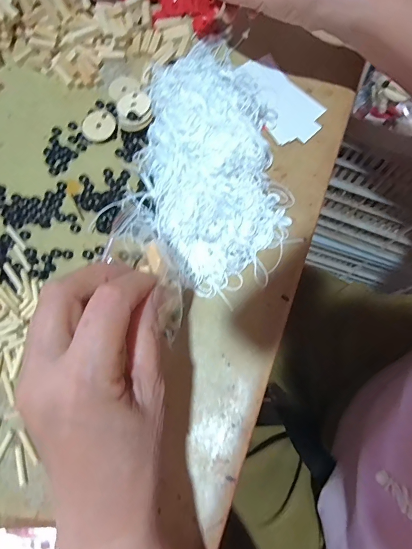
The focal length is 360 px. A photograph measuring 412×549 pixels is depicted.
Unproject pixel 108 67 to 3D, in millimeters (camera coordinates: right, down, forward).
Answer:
(-109, -232, 404)

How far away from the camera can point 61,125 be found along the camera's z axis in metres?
0.384

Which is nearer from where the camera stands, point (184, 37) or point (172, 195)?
point (172, 195)

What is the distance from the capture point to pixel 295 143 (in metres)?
0.366

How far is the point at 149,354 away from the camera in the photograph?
198 millimetres

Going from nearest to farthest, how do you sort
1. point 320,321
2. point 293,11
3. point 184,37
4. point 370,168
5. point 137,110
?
1. point 293,11
2. point 137,110
3. point 184,37
4. point 320,321
5. point 370,168

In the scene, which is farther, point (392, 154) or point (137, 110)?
point (392, 154)

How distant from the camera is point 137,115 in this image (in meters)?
0.361

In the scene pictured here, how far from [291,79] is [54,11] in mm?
271

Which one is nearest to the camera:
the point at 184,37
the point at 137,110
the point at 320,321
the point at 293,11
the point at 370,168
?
the point at 293,11

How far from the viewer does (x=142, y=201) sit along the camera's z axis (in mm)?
343

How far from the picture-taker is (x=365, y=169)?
1.801 feet

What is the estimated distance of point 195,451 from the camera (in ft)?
0.960

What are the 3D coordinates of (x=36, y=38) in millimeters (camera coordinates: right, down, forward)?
(-188, -263, 400)

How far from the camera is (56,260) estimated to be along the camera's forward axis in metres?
0.342

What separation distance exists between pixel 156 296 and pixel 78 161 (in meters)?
0.232

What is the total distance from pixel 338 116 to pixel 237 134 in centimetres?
11.6

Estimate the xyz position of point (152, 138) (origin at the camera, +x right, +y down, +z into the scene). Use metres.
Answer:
(-0.053, -0.136, 0.362)

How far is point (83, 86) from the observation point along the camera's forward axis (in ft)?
1.295

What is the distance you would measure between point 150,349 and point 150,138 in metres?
0.244

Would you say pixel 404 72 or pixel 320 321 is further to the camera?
pixel 320 321

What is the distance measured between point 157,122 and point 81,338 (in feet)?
0.857

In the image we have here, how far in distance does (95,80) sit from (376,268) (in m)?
0.708
